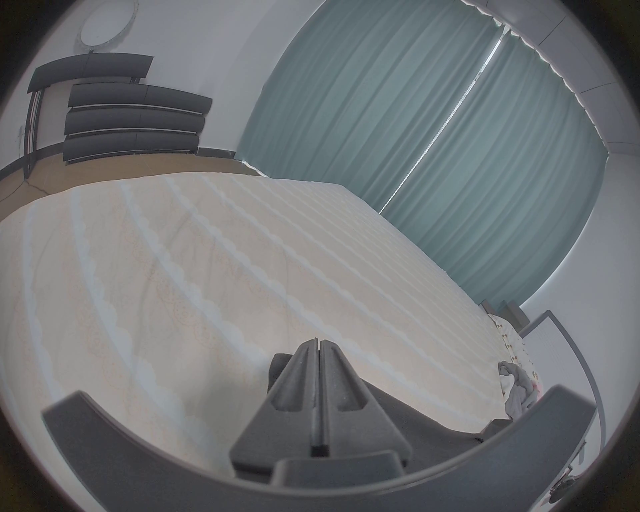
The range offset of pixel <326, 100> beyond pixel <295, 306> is 98.2 centimetres.
